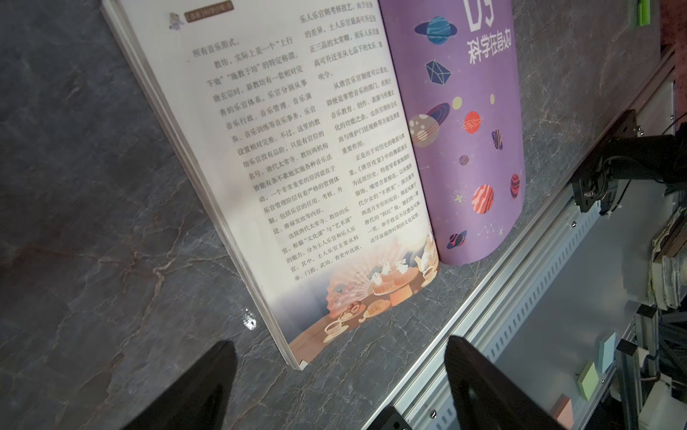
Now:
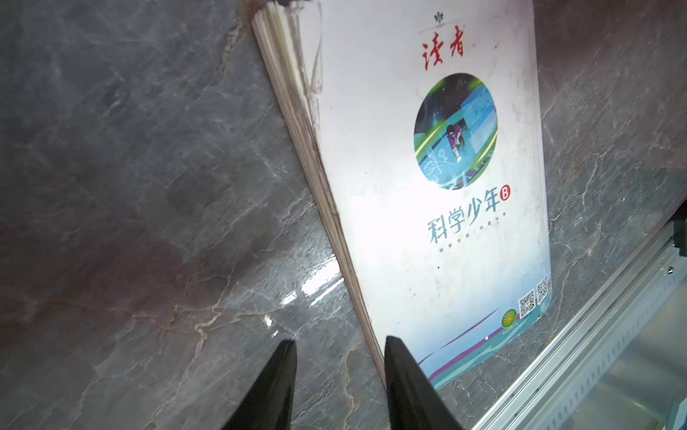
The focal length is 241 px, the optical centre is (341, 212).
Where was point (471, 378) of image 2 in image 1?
[405, 318]
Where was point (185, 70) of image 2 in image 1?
[131, 64]
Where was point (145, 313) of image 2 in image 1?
[109, 258]
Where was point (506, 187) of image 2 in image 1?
moved
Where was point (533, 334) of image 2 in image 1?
[458, 280]
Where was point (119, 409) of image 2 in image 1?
[91, 340]
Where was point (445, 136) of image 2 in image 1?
moved
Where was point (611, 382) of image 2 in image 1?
[537, 322]
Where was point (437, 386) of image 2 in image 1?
[370, 325]
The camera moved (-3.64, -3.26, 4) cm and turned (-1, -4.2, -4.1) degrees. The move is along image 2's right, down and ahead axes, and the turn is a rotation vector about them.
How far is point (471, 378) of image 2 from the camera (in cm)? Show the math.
Match in image 1: (405, 318)
Lens distortion: small, but non-square pixels can throw off triangulation
Depth by eye ≈ 21.9 cm
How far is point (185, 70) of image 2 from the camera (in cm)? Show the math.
Match in image 1: (131, 64)
Lens distortion: small, but non-square pixels can throw off triangulation
Depth by eye ≈ 10.6 cm
